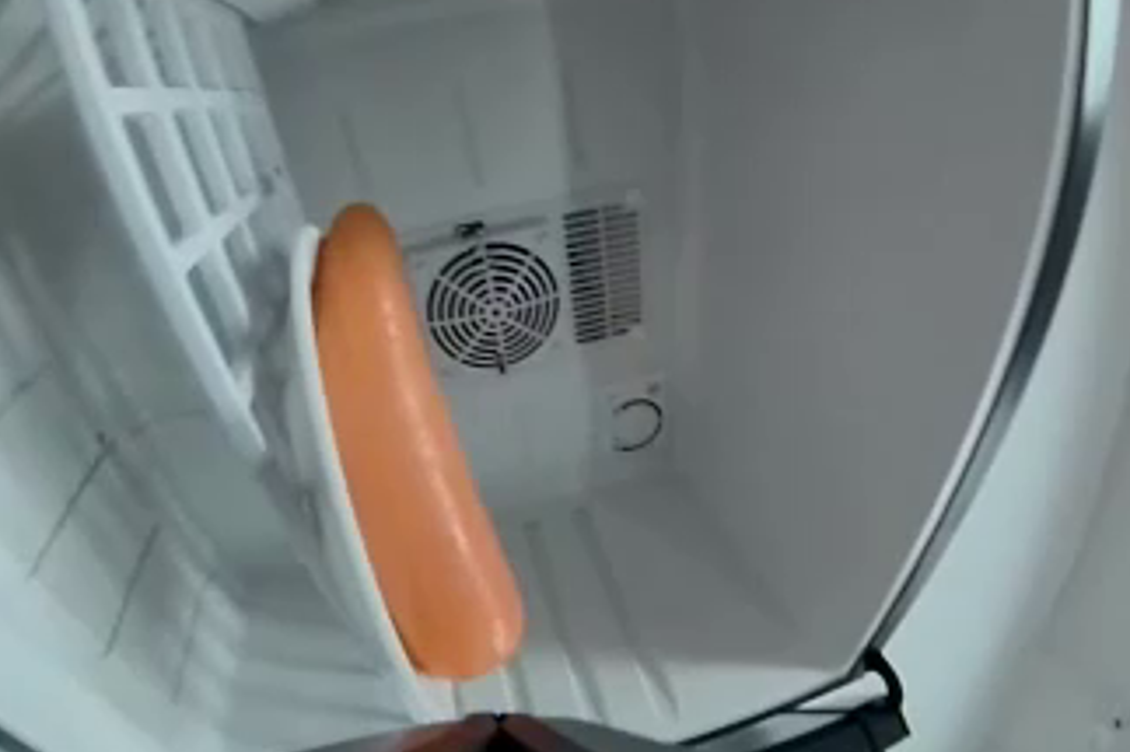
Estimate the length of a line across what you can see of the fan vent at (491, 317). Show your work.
Actual size ≈ 7.8 cm
Endpoints: (491, 243), (491, 369)
Size in pixels = 369 - 243 = 126 px
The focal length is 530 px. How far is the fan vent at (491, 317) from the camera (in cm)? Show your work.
Distance = focal length × actual size / size in pixels = 530 × 7.8 / 126 = 32.8 cm
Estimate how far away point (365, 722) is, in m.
0.299
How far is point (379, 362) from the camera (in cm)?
15.8
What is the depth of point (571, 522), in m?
0.400
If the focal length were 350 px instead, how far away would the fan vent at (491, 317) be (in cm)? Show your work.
Distance = focal length × actual size / size in pixels = 350 × 7.8 / 126 = 21.7 cm
